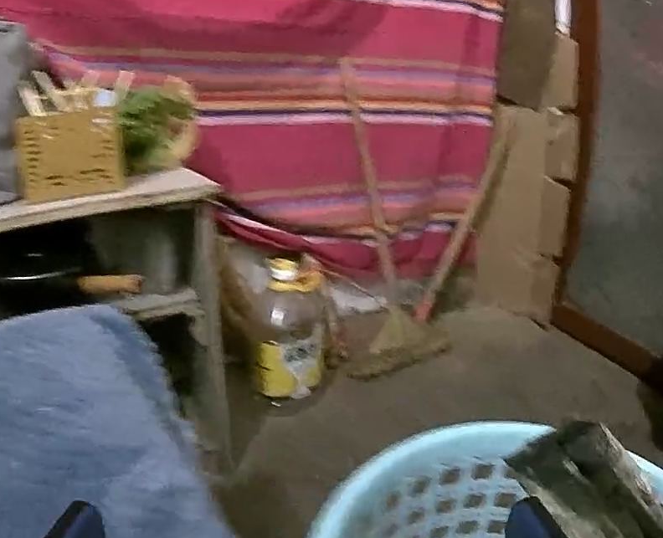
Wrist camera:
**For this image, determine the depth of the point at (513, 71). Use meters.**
1.48

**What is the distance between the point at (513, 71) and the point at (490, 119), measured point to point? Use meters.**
0.19

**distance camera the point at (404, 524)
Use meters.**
0.28

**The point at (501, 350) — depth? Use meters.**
1.45

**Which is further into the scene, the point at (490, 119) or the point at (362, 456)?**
point at (490, 119)

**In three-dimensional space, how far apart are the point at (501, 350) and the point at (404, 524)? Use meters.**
1.26

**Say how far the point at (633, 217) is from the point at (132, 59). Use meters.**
1.34

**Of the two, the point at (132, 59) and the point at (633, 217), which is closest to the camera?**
point at (132, 59)

